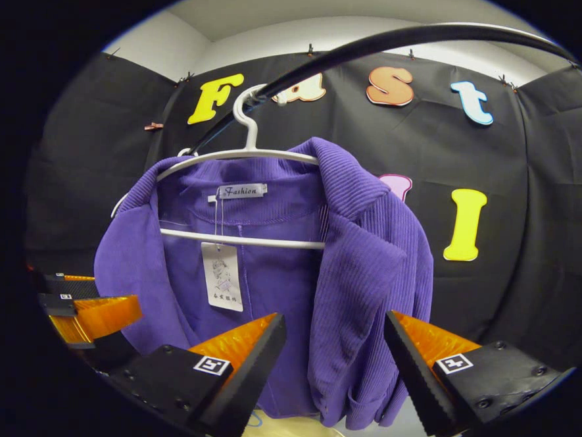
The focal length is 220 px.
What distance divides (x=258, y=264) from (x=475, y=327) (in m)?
0.961

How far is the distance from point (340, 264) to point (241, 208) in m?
0.126

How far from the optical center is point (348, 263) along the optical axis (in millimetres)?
140

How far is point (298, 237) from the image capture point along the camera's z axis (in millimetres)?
210

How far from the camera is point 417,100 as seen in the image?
58.1cm

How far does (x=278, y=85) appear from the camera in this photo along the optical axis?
0.166 metres

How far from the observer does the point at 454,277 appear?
0.546 m

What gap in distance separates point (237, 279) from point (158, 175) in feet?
0.534

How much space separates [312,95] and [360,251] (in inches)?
31.40

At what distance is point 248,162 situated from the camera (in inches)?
8.57

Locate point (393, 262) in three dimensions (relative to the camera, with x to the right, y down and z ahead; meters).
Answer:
(0.067, 0.034, 0.125)

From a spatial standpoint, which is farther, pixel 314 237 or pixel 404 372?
pixel 314 237

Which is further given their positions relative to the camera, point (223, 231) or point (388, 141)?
point (388, 141)

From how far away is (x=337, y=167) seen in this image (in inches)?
6.44

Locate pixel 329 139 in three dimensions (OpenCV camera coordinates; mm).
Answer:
(122, -311, 672)

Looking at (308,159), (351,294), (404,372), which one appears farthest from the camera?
(308,159)

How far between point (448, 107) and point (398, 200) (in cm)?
79.3

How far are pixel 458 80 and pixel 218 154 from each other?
42.07 inches

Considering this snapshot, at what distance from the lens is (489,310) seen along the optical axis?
49.0 centimetres

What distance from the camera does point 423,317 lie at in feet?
0.519

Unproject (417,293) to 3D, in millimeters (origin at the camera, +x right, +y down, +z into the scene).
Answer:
(116, 83, 162)

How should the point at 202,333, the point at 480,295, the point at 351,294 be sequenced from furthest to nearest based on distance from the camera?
the point at 480,295 → the point at 202,333 → the point at 351,294

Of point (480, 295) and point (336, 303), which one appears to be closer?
point (336, 303)
